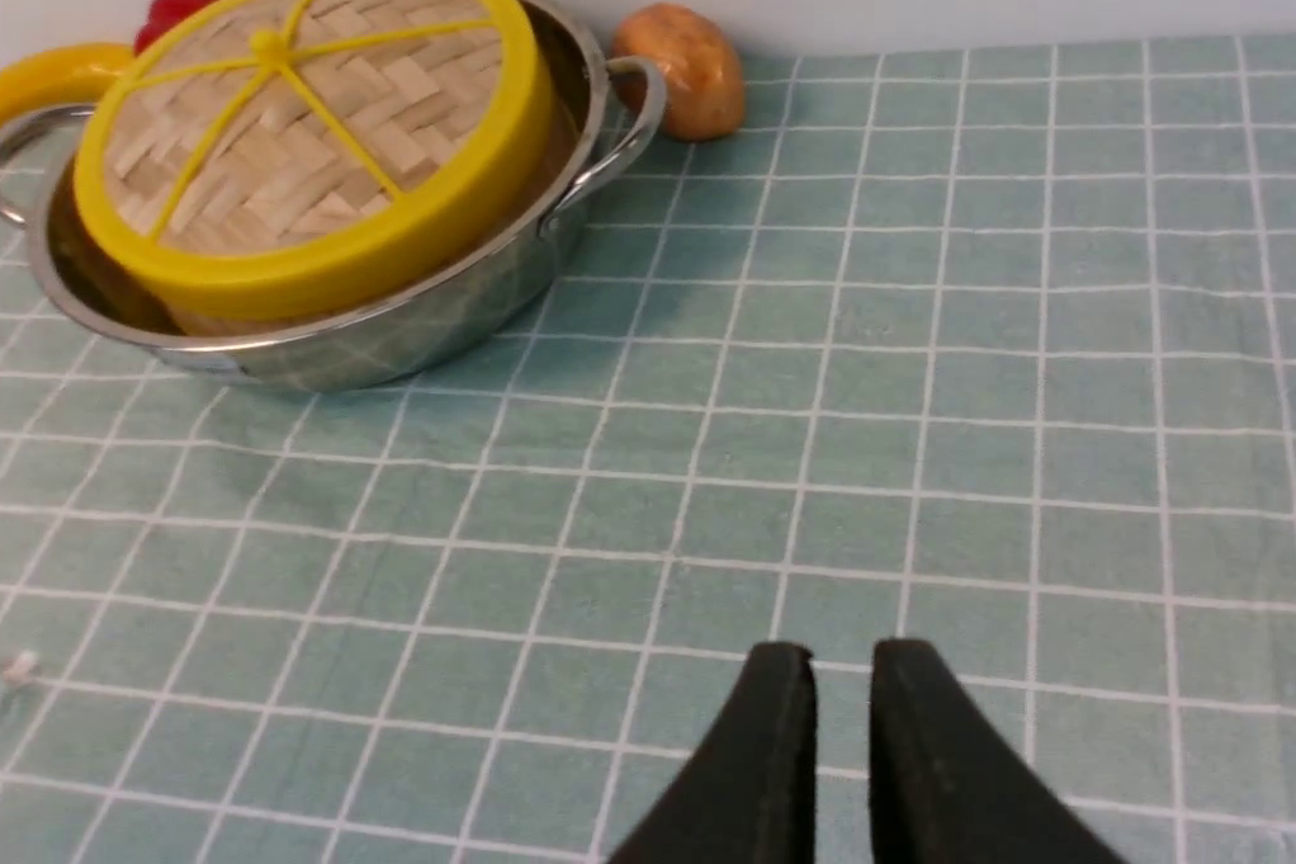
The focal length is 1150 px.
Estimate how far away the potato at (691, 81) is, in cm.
61.3
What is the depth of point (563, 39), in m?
0.60
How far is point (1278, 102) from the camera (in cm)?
58.4
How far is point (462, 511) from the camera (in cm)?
49.5
